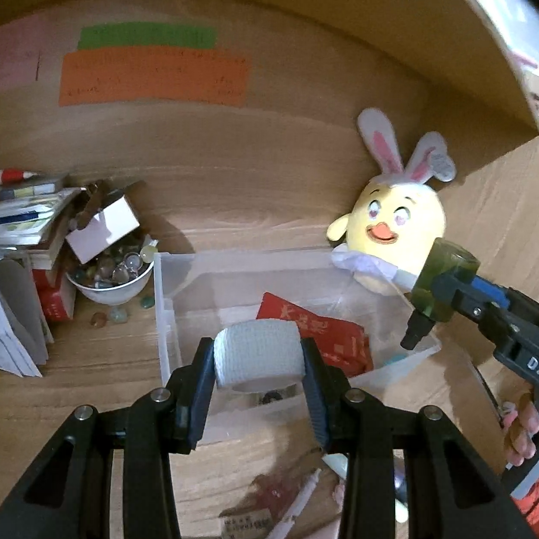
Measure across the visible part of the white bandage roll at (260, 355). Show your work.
Physical span ≈ 3.6 cm
Edges: (214, 360), (301, 351)
Apparent span = √((301 - 214)² + (360 - 351)²) = 87 px
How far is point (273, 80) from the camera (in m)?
0.246
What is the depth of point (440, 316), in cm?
15.5
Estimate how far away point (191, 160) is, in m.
0.282
